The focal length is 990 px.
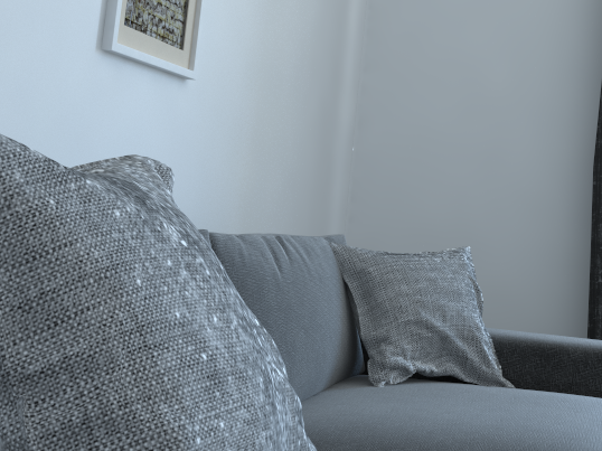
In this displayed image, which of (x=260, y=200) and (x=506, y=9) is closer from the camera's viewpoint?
(x=260, y=200)

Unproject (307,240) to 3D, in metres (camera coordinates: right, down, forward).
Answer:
(0.02, 0.03, 2.40)

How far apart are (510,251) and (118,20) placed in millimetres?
2231

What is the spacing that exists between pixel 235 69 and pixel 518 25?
157cm

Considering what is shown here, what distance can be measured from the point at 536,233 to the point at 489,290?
29 centimetres

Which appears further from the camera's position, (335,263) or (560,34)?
(560,34)

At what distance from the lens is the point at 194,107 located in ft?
8.38

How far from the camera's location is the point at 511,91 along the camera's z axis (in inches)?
153

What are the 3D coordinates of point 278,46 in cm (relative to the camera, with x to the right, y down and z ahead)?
(-7, -56, 310)

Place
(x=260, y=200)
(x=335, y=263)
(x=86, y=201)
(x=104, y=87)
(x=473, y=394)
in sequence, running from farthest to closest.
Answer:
(x=260, y=200) > (x=335, y=263) > (x=473, y=394) > (x=104, y=87) > (x=86, y=201)

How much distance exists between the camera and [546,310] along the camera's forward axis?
3837mm

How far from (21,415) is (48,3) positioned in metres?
1.16

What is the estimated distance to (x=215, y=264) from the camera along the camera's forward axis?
1.14 m

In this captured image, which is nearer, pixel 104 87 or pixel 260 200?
pixel 104 87

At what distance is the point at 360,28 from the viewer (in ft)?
13.2

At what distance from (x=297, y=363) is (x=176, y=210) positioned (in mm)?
965

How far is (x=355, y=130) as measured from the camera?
408cm

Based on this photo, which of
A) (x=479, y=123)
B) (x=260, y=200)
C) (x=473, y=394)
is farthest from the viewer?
(x=479, y=123)

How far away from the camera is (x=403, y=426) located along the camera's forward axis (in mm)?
1914

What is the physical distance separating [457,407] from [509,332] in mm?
639

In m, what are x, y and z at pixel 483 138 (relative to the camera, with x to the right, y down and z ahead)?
(0.74, -0.35, 3.92)

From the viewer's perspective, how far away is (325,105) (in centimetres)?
364

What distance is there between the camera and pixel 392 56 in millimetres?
4036
